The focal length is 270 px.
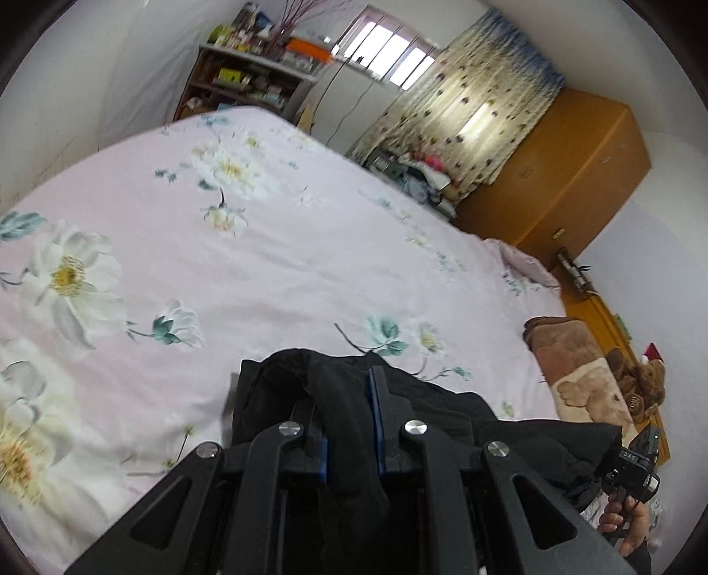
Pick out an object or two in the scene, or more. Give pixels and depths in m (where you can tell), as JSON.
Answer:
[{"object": "plain black jacket", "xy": [522, 436]}, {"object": "curtain", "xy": [465, 120], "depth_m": 1.477}, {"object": "wardrobe", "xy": [575, 177]}, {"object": "pale pink bed sheet", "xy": [275, 274], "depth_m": 0.385}]

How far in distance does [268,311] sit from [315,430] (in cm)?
27.6

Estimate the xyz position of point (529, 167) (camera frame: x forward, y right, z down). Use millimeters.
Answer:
(1349, 1179, -884)

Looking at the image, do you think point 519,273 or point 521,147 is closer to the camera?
point 519,273

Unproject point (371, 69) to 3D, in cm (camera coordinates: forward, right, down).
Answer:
(132.7, 14.3, -156.0)

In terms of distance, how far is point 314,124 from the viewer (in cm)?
159.3

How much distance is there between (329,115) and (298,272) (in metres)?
1.68

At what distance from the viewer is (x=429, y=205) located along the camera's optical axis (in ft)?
5.21

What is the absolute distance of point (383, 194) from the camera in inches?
37.37

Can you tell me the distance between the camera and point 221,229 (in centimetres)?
36.3

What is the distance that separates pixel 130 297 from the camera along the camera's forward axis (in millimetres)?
216

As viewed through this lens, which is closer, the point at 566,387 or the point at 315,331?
the point at 315,331

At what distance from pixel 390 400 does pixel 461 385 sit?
0.46 meters

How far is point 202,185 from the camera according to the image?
0.38 metres

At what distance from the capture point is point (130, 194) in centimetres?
26.6

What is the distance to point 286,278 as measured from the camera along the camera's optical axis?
395mm

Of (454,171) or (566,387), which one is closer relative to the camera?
(566,387)

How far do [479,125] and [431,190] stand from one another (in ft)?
2.25
